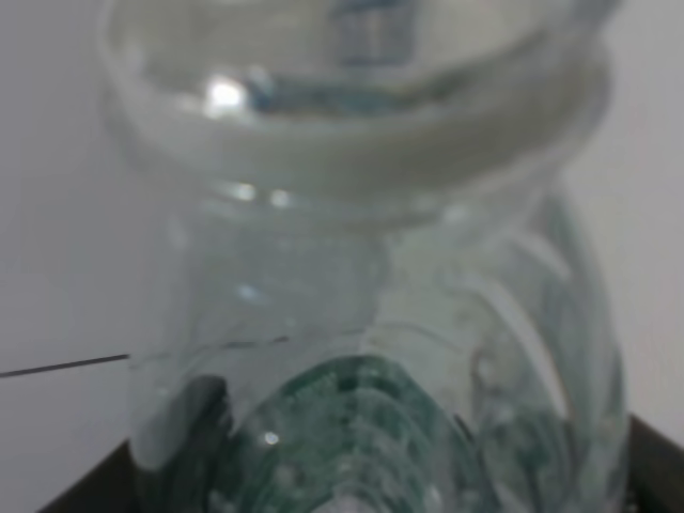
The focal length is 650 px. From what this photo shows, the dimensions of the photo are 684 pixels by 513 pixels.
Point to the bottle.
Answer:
[363, 320]

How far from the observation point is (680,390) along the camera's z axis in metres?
0.180
